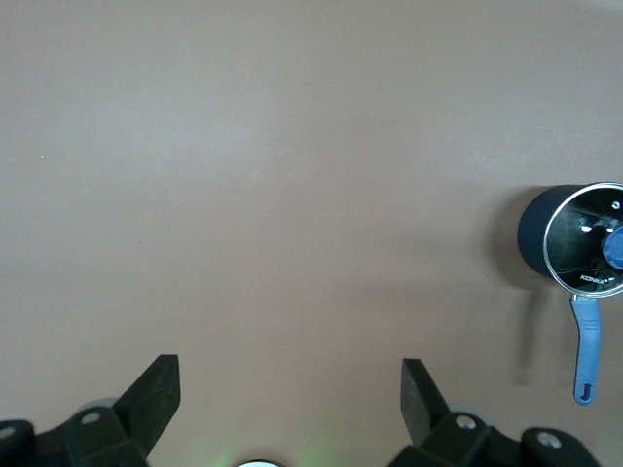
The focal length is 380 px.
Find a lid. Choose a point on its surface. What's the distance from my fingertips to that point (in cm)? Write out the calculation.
Where the fingertips would meet: pixel (290, 380), depth ≈ 16.4 cm
Lid: pixel (585, 231), depth ≈ 61.7 cm
Ahead = object depth − fingertip depth = 61.7 − 16.4 = 45.3 cm
Right of the fingertips ≈ 45.7 cm
Down from the fingertips ≈ -7.3 cm
Distance = √(ahead² + right² + down²) = √(45.3² + 45.7² + (-7.3)²) = 64.8 cm
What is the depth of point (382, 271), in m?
0.644
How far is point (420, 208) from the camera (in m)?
0.629
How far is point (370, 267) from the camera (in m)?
0.642
